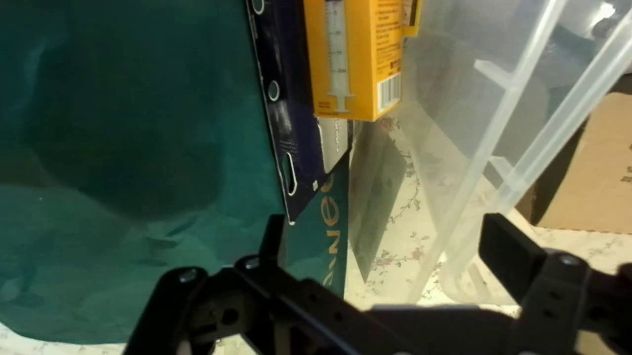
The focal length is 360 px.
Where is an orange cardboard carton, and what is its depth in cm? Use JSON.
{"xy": [358, 59], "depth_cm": 20.2}
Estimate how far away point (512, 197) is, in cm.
20.3
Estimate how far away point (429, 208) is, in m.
0.256
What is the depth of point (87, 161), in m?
0.138
